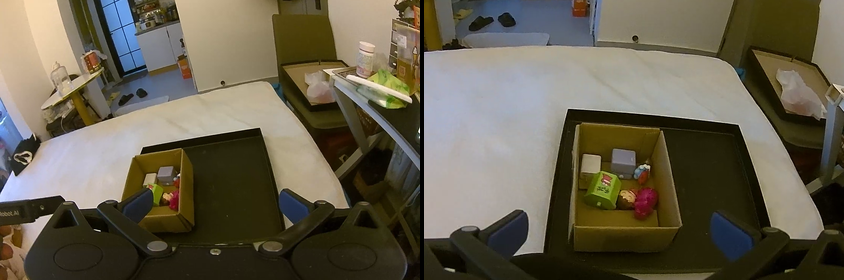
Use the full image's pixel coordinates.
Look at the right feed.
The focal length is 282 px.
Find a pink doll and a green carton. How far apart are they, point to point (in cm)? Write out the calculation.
Pink doll: at (641, 200), depth ≈ 47.1 cm
Green carton: at (603, 190), depth ≈ 45.4 cm
Gap across the image ≈ 6.6 cm
Depth gap = 47.1 - 45.4 = 1.7 cm
Total distance = √(gap across the image² + depth gap²) = √(6.6² + 1.7²) = 6.8 cm
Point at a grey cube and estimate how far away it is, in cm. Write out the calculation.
Pixel: (624, 160)
Edge pixels: (622, 178), (624, 149)
Size in the image = √((624 - 622)² + (178 - 149)²) = 29 px
Physical size ≈ 5.3 cm
Distance = focal length × physical size / size in the image = 282 × 5.3 / 29 = 51.5 cm
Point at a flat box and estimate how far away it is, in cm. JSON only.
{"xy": [770, 80], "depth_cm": 85.1}
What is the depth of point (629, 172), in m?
0.513
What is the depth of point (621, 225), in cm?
45.7
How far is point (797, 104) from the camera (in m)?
0.770
